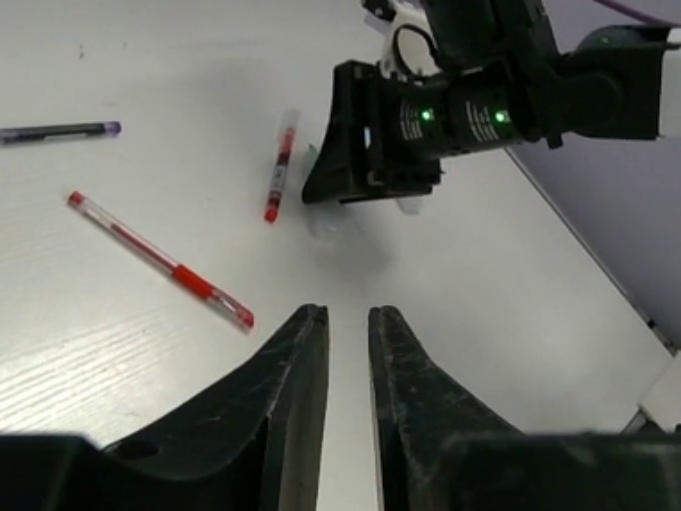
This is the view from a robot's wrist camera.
<question>The red pen near (215, 297): nearer than 10 centimeters to the end effector's fingertips?</question>
<answer>No.</answer>
